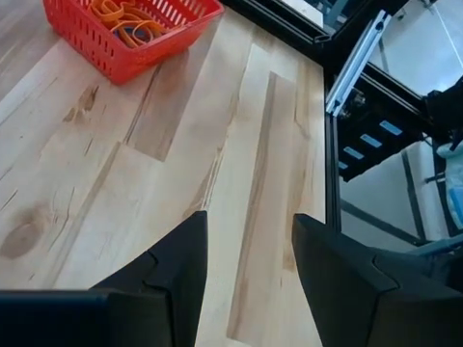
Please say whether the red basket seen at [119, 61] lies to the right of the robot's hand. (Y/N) N
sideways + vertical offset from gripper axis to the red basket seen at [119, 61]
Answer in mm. It's 98 millimeters left and 57 millimeters up.
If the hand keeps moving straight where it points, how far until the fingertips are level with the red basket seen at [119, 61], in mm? The red basket seen at [119, 61]: 186 millimeters.
